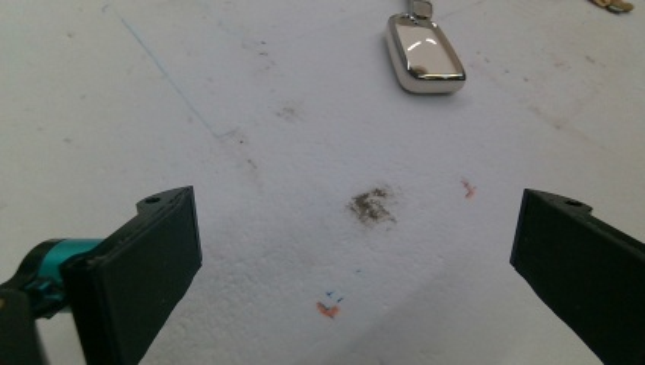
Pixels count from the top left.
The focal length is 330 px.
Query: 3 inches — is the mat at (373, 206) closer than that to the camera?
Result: No
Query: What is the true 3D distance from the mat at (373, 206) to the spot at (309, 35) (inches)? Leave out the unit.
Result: 5.6
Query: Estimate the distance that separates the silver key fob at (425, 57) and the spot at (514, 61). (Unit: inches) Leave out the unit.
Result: 3.5
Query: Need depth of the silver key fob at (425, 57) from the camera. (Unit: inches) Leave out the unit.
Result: 8.4
